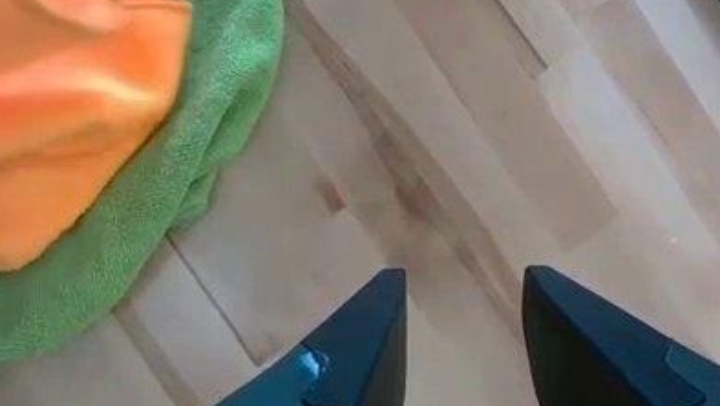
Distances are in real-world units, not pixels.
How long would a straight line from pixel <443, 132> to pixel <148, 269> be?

175 mm.

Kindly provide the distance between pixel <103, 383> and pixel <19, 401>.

40 mm.

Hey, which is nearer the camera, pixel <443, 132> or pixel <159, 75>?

Pixel <159, 75>.

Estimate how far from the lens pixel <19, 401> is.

315 mm.

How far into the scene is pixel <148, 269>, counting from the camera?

324 mm.

